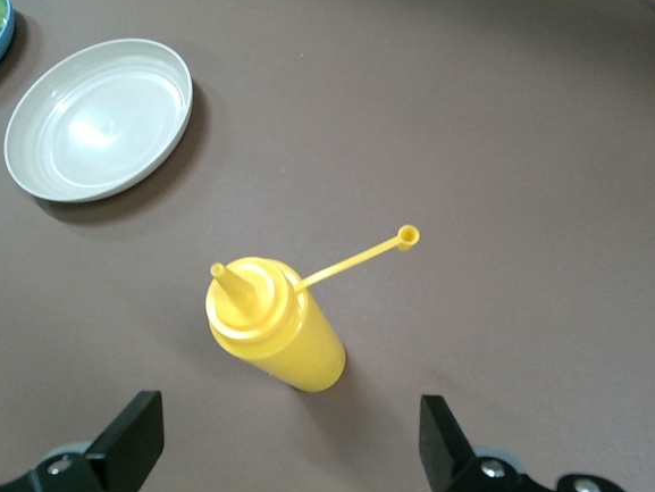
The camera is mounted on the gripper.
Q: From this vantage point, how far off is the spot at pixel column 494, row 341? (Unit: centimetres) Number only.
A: 30.9
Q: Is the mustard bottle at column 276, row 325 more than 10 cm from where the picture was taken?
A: Yes.
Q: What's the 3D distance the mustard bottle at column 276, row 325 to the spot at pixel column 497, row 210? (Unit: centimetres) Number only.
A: 23.6
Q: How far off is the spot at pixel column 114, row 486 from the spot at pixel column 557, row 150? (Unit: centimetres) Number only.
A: 37.8
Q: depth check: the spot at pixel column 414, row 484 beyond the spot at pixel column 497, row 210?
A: No.
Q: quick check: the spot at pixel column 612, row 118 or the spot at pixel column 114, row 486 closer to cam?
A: spot at pixel column 114, row 486
